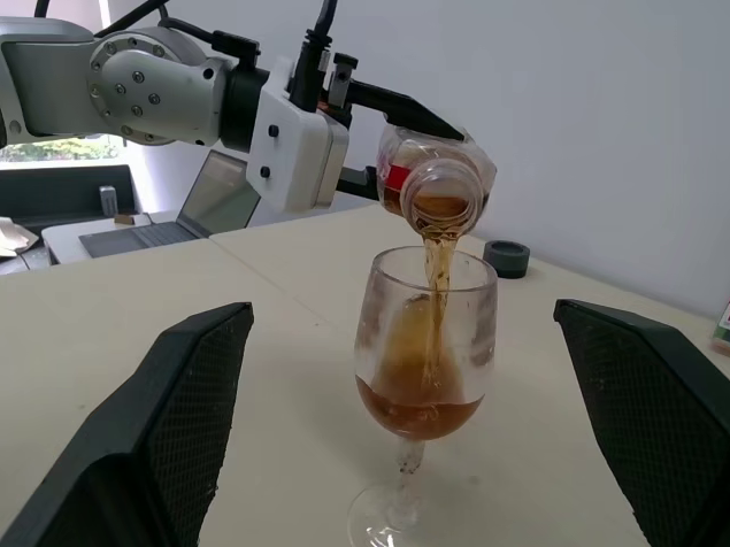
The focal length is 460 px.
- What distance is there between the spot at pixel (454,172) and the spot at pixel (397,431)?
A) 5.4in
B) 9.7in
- A
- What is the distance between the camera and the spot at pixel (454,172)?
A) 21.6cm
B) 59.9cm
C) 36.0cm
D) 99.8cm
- A
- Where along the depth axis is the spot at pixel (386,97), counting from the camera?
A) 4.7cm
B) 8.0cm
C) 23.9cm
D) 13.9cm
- C
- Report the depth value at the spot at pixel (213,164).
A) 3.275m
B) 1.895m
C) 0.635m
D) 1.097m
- D
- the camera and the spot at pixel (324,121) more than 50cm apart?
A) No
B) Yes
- A
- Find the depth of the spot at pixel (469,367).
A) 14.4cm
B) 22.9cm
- B
